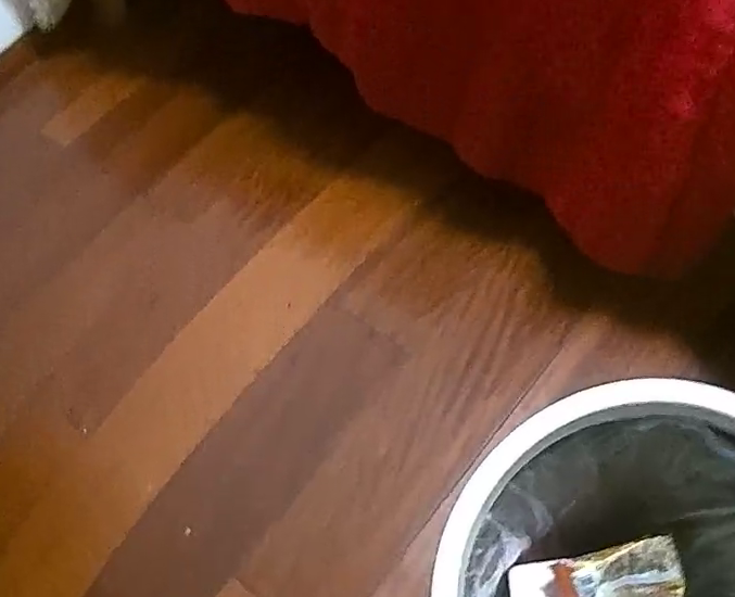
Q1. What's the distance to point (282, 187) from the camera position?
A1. 0.881m

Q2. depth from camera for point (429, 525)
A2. 0.601m

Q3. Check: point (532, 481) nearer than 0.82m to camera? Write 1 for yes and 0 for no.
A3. 1

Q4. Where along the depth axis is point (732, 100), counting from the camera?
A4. 0.453m

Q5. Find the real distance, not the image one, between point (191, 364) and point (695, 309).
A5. 0.575m

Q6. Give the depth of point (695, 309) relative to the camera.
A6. 0.692m

